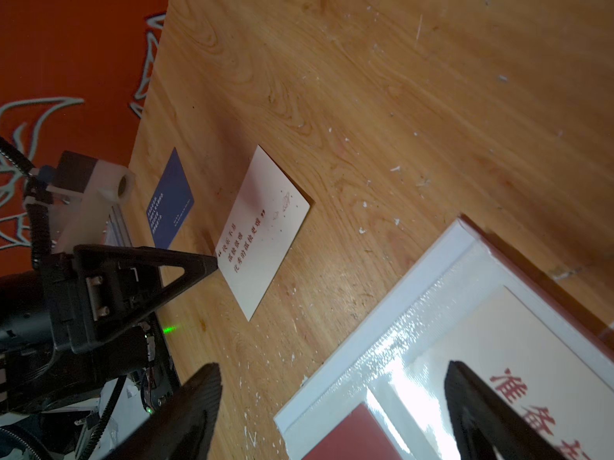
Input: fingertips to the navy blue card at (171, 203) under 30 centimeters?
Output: No.
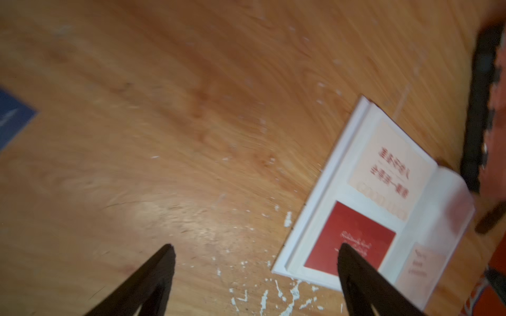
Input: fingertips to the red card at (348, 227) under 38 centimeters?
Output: Yes.
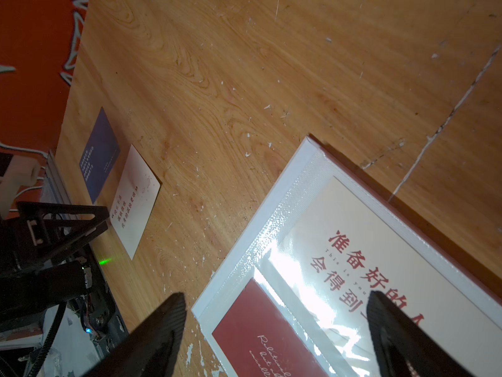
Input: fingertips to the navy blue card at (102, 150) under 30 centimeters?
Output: No.
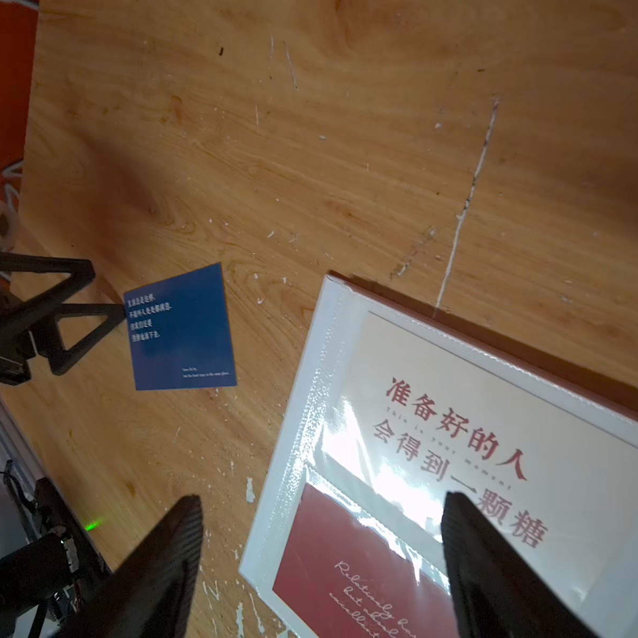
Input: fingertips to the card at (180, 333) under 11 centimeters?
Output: No.
